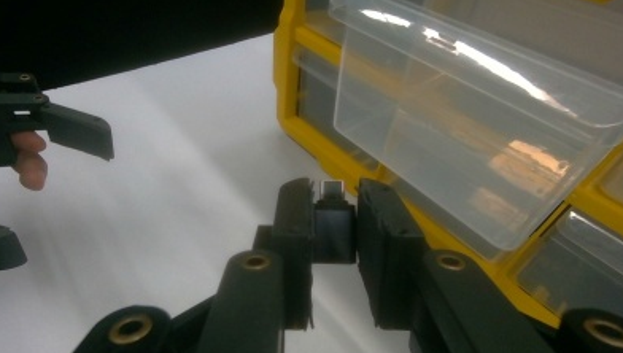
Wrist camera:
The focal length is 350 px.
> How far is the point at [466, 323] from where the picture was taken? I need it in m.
The photo places the point at [466, 323] at a depth of 0.052m.
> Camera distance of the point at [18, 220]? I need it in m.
The point at [18, 220] appears at a camera distance of 0.275m.
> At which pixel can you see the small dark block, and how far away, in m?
[332, 229], 0.089m
